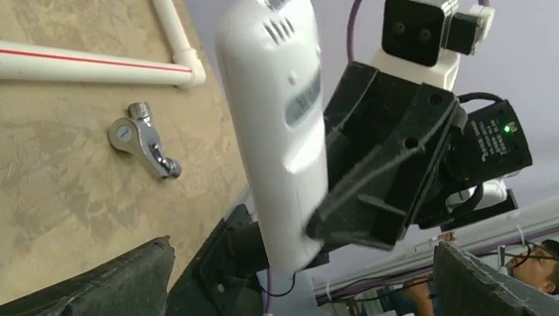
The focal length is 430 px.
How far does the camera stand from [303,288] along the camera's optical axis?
0.80 meters

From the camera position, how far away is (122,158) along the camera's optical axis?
1.353 feet

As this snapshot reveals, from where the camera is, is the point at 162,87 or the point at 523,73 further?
the point at 523,73

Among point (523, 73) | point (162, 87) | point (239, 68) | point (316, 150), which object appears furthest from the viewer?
point (523, 73)

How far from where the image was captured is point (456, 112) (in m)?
0.25

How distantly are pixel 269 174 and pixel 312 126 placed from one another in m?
0.03

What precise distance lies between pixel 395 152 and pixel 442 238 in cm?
66.2

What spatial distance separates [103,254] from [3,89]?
135 millimetres

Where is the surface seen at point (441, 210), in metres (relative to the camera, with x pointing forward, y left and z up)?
(0.365, -0.144, -0.047)

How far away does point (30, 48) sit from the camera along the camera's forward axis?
31.4 centimetres

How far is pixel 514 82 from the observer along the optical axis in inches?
29.24

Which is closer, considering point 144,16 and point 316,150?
point 316,150

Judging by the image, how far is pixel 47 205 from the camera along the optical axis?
31.0cm

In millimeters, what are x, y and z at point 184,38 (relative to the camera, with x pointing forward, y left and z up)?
(591, 124, 159)

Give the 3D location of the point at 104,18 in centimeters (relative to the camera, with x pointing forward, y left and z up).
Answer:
(47.0, 17.9, 14.5)

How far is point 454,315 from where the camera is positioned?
0.379 feet

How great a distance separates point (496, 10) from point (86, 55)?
65.7cm

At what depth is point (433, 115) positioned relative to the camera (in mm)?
236

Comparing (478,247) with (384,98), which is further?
(478,247)

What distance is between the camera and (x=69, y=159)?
0.35m

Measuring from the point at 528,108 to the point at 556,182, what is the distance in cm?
16.7

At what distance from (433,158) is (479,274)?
0.508ft

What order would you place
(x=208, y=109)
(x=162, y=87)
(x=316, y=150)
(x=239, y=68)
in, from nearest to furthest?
(x=239, y=68) < (x=316, y=150) < (x=162, y=87) < (x=208, y=109)
